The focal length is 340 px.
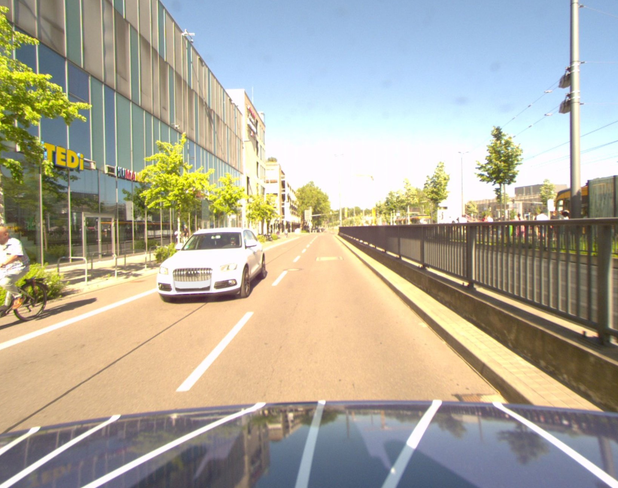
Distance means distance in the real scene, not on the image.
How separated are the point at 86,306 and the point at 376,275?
7646 mm

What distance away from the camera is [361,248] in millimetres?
19207

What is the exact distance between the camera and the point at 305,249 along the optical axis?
2483 centimetres

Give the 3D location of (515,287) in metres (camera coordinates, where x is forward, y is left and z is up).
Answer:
(3.83, -2.35, -0.49)

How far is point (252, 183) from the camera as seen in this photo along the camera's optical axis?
52104mm

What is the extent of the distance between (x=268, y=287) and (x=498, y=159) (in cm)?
1440

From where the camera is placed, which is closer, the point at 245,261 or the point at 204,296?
the point at 204,296

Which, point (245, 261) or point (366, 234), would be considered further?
point (366, 234)

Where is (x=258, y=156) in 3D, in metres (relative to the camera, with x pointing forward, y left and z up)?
(56.73, 8.22, 14.61)

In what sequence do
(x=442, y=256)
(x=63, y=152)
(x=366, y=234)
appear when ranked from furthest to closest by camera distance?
(x=366, y=234) → (x=63, y=152) → (x=442, y=256)

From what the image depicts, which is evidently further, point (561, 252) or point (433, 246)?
point (433, 246)

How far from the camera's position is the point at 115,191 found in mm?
18626

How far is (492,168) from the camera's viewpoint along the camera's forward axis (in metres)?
17.9

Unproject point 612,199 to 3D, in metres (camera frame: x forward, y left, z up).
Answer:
(11.88, -10.98, 1.62)

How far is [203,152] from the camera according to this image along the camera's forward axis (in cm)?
3196

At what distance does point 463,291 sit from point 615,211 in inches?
412

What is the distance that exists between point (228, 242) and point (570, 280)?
886cm

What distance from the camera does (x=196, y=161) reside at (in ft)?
98.3

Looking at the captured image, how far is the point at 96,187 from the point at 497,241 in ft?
60.3

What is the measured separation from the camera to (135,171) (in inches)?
812

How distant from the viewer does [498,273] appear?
4.21 meters

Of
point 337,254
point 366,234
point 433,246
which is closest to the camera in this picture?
point 433,246

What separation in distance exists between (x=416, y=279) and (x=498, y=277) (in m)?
3.22
